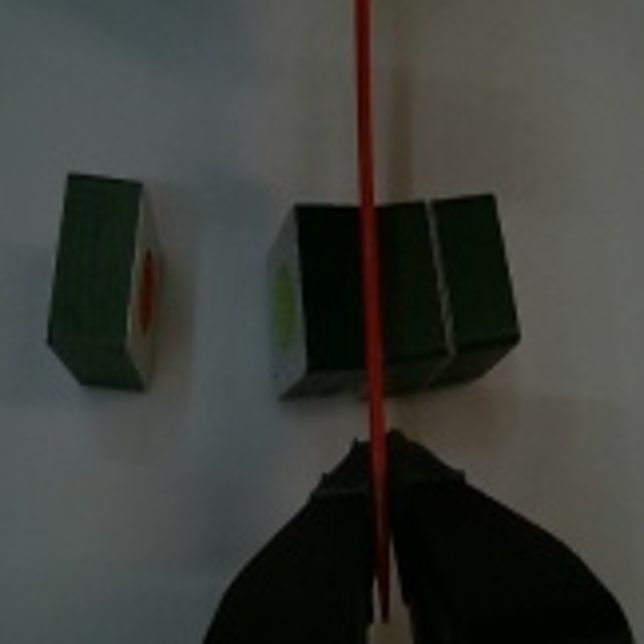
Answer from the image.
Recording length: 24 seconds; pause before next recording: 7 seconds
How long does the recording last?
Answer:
The recording lasts 24 seconds.
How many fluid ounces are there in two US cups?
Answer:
16 fluid ounces.
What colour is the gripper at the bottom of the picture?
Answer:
The gripper is black.
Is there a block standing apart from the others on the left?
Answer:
Yes, there is.
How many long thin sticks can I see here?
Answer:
Just one.
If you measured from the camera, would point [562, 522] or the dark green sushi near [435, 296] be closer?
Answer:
The dark green sushi near [435, 296].
